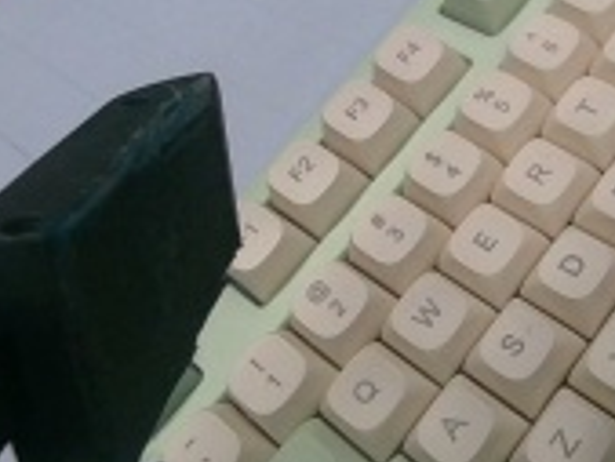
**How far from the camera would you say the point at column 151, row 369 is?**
About 8.8 centimetres from the camera.

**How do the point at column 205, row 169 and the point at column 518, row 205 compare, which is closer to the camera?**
Closer: the point at column 205, row 169

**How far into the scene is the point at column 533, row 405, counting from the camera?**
It's about 14.2 centimetres away.

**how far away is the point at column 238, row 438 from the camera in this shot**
That's 16.1 centimetres.

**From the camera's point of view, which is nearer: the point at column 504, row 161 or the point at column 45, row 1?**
The point at column 504, row 161 is the nearer one.

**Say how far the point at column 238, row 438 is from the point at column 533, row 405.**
I'd say 5.7 centimetres.

